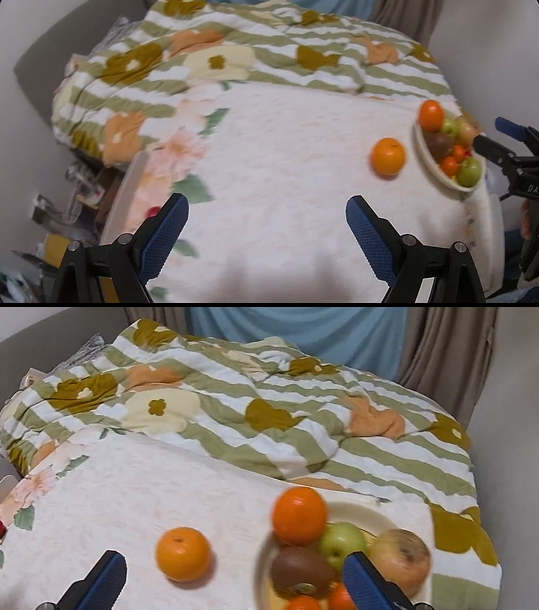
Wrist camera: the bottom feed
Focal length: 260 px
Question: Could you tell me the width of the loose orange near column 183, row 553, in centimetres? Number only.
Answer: 5.9

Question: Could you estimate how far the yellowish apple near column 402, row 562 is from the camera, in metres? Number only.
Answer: 0.190

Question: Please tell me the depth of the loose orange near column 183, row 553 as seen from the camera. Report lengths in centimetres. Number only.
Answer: 23.9

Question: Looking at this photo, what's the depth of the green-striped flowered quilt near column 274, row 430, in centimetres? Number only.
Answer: 66.0

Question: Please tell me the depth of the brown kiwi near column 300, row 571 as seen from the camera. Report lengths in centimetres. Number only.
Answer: 21.3

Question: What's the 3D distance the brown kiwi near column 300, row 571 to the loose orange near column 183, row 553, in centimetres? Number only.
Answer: 11.0

